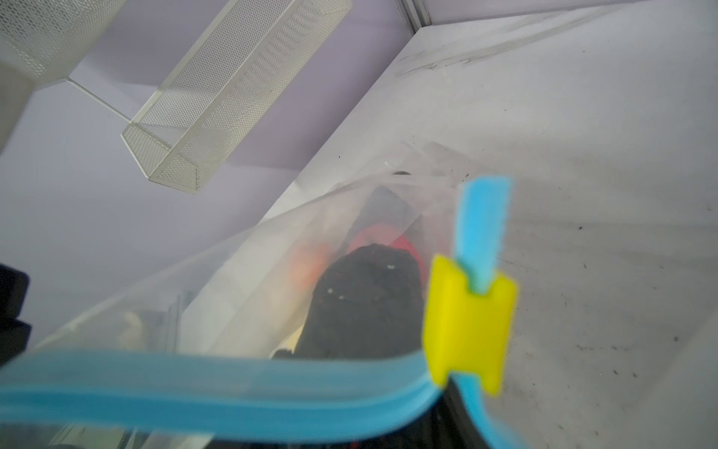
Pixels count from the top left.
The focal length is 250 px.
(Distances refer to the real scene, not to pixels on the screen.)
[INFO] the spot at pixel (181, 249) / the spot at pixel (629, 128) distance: 0.65 m
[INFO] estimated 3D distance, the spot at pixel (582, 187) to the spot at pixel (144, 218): 0.61 m
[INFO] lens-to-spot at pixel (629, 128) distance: 0.20 m
